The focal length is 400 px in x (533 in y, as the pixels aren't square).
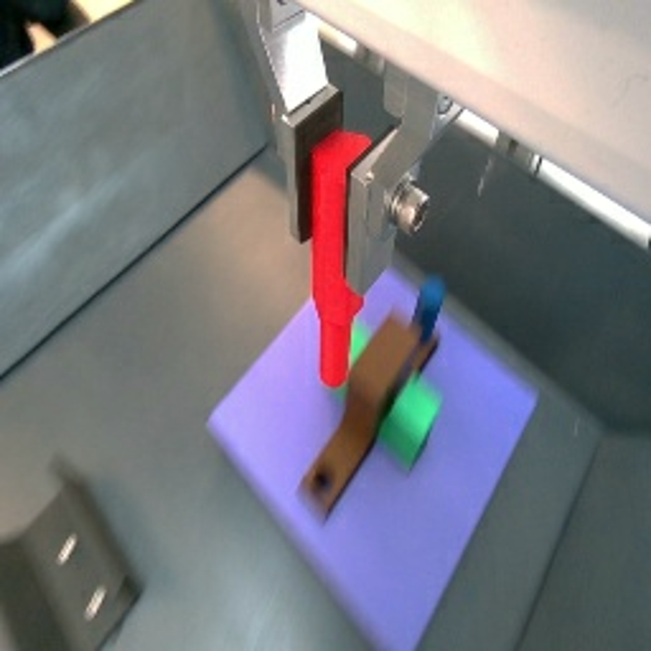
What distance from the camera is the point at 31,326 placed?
46.9 centimetres

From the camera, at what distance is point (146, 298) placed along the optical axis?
506 millimetres

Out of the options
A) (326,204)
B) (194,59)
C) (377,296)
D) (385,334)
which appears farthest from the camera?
(194,59)

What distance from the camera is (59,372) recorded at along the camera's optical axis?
462mm

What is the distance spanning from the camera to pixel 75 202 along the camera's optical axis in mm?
491

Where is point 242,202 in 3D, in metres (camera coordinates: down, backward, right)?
(-0.134, -0.577, -0.110)

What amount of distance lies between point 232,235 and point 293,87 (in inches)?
17.27

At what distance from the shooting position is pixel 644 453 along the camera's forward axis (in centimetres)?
38.3

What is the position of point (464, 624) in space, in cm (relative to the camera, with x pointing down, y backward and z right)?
(20.3, -35.5, 13.2)

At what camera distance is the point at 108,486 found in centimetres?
40.6

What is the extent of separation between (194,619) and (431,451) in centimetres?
24.4

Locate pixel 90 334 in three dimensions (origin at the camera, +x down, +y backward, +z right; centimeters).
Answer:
(0.8, -48.4, -28.0)

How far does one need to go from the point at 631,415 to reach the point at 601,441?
0.036m

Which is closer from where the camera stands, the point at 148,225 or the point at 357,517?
the point at 357,517

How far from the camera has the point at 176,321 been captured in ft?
1.612

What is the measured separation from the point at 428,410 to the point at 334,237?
209 mm

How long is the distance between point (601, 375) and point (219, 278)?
1.455ft

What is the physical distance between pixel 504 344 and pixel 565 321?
78 millimetres

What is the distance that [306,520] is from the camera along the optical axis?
0.341 meters

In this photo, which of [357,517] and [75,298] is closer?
[357,517]

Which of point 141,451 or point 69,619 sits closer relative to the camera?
point 69,619

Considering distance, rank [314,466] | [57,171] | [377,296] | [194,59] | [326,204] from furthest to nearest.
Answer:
[194,59] > [57,171] > [377,296] > [314,466] > [326,204]

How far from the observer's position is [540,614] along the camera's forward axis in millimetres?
349
